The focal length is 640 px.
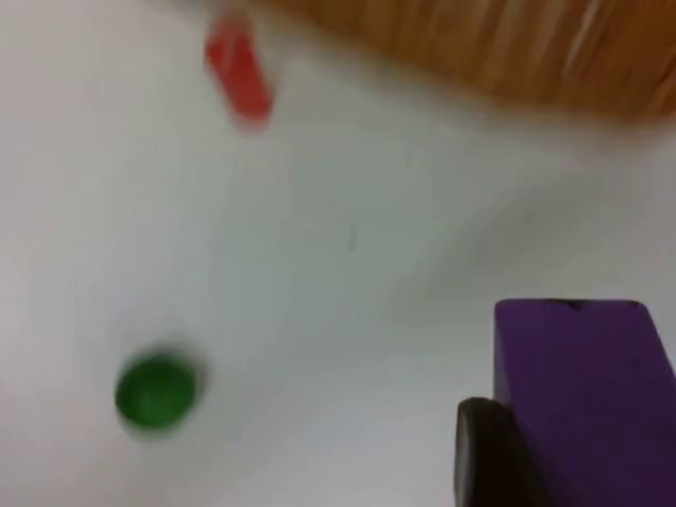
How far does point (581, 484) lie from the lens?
0.09 meters

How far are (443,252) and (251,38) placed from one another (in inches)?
8.61

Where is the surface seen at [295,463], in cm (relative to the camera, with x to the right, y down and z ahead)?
(-2.5, 11.7, 39.3)

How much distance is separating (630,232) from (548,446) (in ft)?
1.23

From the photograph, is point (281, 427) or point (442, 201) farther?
point (442, 201)

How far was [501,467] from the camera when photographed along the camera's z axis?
88 mm

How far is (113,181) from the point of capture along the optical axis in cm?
45.4

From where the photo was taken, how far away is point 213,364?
16.27 inches

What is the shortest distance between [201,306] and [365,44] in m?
0.21

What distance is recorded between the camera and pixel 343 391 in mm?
406

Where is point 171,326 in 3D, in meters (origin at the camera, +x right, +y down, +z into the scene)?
(-0.108, 0.036, 0.421)

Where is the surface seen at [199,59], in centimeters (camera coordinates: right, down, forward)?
(-10.2, -15.8, 48.2)

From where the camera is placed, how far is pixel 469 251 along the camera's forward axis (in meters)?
0.43

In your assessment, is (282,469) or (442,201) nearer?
(282,469)

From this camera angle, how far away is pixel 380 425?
39.9 centimetres

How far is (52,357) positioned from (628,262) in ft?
1.24

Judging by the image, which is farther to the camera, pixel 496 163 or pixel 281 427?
pixel 496 163

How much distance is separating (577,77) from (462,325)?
0.19 metres

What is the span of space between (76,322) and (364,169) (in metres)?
0.22

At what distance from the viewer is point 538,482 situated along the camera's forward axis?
8.4 cm

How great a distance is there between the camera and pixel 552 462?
0.318ft
